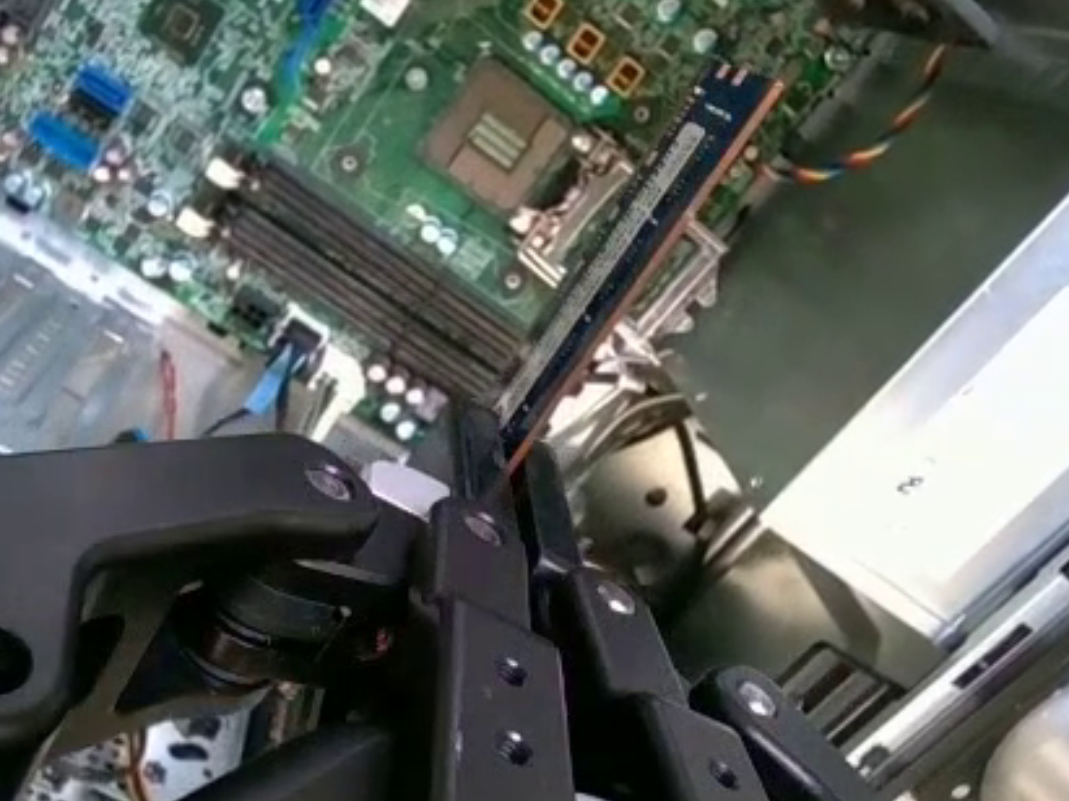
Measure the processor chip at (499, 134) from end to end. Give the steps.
Physical size ~ 4.1 cm
Edges: (463, 185), (533, 88)
Apparent size = sqrt((533 - 463)**2 + (185 - 88)**2) = 120 px
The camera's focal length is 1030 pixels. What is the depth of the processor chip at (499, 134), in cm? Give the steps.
Distance = focal length * physical size / apparent size = 1030 * 4.1 / 120 = 35.2 cm
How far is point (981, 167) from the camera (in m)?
0.280
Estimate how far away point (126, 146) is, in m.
0.362
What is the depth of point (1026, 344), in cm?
26.4
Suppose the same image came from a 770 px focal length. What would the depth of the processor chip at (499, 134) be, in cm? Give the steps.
Distance = focal length * physical size / apparent size = 770 * 4.1 / 120 = 26.3 cm
